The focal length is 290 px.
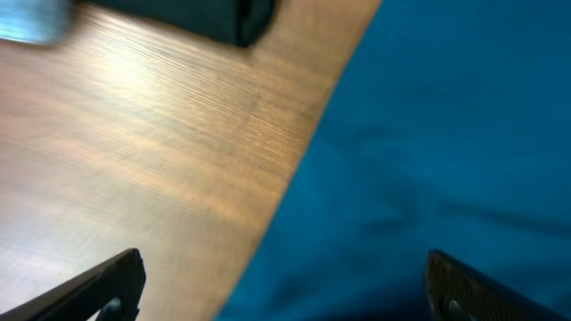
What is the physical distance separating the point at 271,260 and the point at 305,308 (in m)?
0.054

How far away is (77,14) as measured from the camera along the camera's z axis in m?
0.202

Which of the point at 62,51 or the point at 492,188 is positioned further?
the point at 492,188

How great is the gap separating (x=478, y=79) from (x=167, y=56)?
0.860 ft

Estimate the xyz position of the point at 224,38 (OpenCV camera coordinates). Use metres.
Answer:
(-0.042, -0.084, 0.197)

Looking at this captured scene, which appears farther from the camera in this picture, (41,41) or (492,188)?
(492,188)

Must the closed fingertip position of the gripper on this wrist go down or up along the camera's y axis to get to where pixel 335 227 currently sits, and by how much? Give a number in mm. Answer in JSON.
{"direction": "down", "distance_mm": 23}

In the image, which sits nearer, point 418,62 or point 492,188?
point 418,62

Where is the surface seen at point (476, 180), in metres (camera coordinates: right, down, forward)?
(0.175, 0.018, 0.263)

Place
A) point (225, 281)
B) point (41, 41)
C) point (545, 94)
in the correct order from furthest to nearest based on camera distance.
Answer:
point (545, 94) > point (225, 281) > point (41, 41)

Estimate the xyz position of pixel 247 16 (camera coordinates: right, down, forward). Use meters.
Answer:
(-0.026, -0.100, 0.199)

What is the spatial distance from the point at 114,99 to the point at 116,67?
0.076 feet

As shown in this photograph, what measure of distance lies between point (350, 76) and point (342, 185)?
0.299ft

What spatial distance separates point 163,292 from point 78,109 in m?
0.155

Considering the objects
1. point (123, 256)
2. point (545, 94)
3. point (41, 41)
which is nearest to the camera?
point (123, 256)

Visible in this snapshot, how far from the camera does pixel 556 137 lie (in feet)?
0.876

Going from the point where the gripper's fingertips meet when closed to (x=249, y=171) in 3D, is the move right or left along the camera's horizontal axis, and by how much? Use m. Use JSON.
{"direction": "left", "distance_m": 0.028}

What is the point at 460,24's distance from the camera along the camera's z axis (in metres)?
0.245

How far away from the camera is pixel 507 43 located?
0.829ft

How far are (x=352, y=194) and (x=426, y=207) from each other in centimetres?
7.1

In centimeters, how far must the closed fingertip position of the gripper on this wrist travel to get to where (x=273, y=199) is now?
14.3

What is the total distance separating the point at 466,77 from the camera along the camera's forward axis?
252 mm

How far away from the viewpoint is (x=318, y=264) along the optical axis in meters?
0.250

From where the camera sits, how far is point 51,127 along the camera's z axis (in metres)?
0.207

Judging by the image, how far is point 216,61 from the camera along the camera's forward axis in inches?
8.66

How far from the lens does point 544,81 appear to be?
0.855 feet

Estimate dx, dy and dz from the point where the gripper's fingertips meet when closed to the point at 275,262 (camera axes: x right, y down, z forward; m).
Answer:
(-0.008, 0.052, 0.148)
